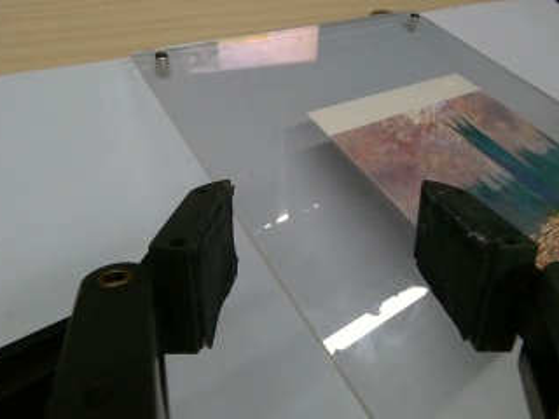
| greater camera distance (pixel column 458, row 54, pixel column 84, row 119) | pixel column 458, row 54 |
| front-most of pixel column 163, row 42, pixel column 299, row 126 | pixel column 299, row 126 |
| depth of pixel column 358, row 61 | 0.285m |
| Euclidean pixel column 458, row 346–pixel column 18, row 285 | 0.200m |
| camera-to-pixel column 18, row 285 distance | 0.160m |
